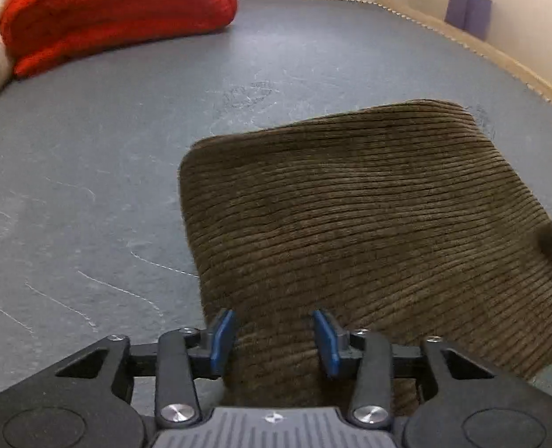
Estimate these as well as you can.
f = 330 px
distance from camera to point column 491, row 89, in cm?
I'd say 61.3 centimeters.
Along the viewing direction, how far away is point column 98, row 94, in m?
0.472 meters or so.
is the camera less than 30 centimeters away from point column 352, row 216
yes
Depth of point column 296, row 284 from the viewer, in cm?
Approximately 15.2 centimeters.
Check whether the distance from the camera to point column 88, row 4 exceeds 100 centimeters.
no
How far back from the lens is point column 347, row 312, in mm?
That's 150 millimeters.
